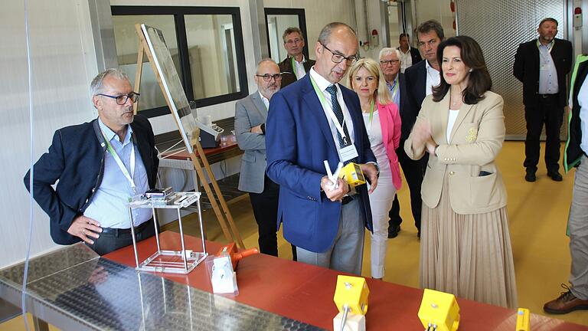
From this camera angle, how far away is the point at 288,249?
14.1 feet

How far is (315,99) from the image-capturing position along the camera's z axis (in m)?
2.13

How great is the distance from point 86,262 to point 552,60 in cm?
594

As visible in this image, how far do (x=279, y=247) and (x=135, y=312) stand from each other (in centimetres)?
279

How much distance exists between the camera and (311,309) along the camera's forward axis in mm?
1570

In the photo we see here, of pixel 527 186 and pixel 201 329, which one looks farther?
pixel 527 186

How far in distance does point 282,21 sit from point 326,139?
17.2 ft

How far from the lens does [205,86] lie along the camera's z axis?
5.79 meters

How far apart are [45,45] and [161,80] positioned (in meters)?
1.85

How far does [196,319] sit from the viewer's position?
1.57m

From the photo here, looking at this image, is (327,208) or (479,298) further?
(479,298)

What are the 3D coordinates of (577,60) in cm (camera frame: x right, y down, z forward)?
(156, -58, 269)

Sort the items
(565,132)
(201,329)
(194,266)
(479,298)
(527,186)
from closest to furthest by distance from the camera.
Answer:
(201,329), (194,266), (479,298), (527,186), (565,132)

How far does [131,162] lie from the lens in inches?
95.2

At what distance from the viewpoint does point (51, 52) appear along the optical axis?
406 centimetres

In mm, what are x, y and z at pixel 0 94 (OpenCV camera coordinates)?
(-2222, -536, 3713)

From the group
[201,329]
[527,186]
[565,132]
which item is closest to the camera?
[201,329]

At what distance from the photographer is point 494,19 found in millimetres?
7574

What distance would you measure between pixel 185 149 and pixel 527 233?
314 cm

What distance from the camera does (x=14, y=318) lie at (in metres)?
3.40

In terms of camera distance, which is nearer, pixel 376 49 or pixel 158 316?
pixel 158 316

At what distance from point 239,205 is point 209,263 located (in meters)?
4.02

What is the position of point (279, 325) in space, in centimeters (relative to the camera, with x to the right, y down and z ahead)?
(-5, 48, 149)
